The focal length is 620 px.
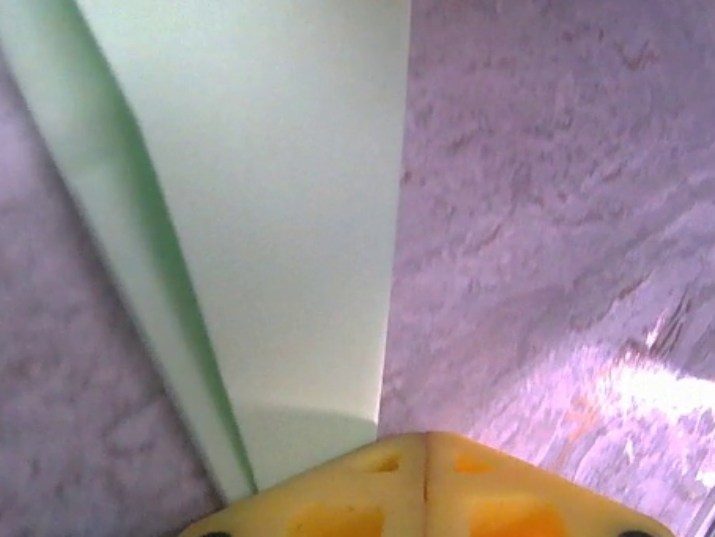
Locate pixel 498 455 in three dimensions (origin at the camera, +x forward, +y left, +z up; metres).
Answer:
(0.082, -0.019, -0.025)

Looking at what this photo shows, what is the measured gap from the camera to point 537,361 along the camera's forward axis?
0.365ft

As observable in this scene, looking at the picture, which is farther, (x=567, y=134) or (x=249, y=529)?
(x=567, y=134)

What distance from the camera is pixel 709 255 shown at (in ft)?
0.49

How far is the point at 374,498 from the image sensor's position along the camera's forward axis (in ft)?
0.24

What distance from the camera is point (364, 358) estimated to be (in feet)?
0.28

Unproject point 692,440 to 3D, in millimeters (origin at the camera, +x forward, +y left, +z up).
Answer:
(169, -95, -49)

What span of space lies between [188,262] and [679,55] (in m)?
0.11

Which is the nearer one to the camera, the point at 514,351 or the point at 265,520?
the point at 265,520

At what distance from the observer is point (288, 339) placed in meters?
0.08

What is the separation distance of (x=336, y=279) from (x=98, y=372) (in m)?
0.03

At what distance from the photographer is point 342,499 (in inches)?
2.88

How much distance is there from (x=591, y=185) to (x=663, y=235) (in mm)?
34

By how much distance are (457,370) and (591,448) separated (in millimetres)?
54

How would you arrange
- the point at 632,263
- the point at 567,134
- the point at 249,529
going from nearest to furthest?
the point at 249,529 < the point at 567,134 < the point at 632,263

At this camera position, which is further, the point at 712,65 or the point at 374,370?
the point at 712,65

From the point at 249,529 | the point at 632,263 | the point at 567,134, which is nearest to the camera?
the point at 249,529

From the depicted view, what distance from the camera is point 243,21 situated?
64mm

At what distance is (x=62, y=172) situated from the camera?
57 millimetres

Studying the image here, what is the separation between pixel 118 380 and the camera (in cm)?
6.6

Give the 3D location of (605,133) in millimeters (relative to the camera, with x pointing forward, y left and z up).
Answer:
(107, -45, 25)
